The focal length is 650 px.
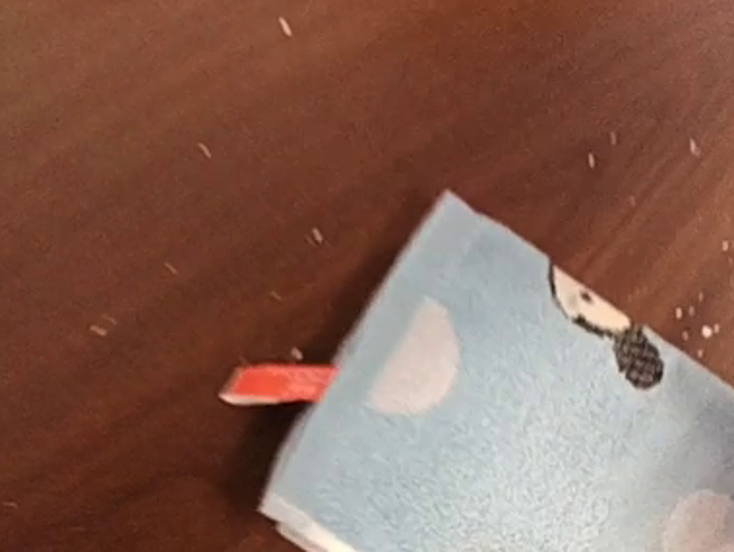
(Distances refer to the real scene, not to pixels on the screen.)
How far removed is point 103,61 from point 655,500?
0.29m

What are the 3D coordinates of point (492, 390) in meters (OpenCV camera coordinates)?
(0.042, 0.037, 0.210)

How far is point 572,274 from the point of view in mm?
252

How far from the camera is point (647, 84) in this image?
1.025 feet

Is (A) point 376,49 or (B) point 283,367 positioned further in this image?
(A) point 376,49

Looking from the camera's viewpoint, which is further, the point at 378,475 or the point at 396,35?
the point at 396,35

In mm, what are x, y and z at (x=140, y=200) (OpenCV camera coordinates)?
(-86, -30, 238)

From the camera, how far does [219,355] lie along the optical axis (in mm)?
217

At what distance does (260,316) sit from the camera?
22.5cm

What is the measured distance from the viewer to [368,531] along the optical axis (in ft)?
0.61

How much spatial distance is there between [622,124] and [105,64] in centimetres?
24.0

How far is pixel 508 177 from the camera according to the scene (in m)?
0.27

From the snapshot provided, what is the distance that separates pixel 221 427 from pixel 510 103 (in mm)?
189

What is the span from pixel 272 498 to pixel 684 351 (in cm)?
17.5

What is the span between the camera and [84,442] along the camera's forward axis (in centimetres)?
19.6

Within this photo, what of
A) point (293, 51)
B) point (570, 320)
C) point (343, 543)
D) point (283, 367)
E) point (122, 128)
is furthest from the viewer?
point (293, 51)

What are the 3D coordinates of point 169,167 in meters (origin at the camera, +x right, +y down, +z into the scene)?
(-0.077, -0.044, 0.246)

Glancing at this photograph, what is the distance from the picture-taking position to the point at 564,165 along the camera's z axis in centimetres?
27.6

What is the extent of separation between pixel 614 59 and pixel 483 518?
247mm

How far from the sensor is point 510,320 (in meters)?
0.22

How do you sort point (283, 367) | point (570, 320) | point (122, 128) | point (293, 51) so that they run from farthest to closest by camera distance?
point (293, 51) → point (122, 128) → point (570, 320) → point (283, 367)

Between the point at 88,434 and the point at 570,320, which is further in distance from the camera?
the point at 570,320

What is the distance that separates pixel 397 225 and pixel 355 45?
97 mm
